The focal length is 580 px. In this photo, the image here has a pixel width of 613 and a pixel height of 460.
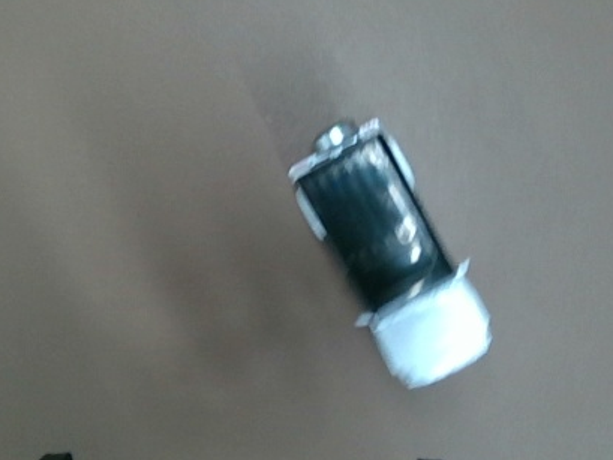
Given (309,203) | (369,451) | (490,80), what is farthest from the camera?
(369,451)

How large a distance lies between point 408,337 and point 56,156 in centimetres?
20.2

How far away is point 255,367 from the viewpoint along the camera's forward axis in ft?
1.015

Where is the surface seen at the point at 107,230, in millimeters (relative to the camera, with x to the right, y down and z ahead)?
(-106, 0, 306)

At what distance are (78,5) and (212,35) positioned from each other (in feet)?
0.230

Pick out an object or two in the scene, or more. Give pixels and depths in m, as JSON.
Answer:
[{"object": "jeep", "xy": [391, 261], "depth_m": 0.248}]

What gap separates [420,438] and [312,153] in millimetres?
162

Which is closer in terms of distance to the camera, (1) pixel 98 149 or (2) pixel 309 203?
(2) pixel 309 203

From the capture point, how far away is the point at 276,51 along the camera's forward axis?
0.292 metres

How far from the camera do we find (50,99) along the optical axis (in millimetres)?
300

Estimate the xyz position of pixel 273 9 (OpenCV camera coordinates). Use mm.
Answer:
(-16, -108, 290)

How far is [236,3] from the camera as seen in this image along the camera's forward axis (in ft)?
0.953

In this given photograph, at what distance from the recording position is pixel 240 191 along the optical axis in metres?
0.300

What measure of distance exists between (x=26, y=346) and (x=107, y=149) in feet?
0.396

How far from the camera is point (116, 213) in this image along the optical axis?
0.305m

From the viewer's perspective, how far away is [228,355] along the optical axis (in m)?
0.310

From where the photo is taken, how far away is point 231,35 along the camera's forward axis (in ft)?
0.958

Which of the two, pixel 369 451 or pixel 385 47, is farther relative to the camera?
pixel 369 451
